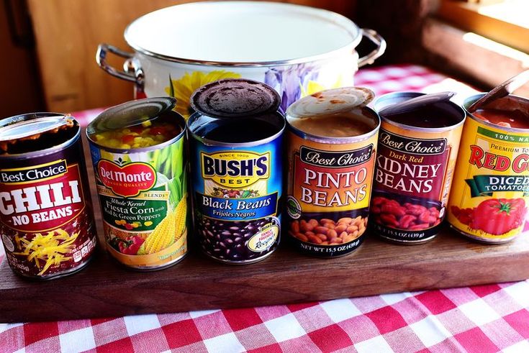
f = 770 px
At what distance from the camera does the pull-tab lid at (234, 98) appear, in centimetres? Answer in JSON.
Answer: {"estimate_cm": 60.2}
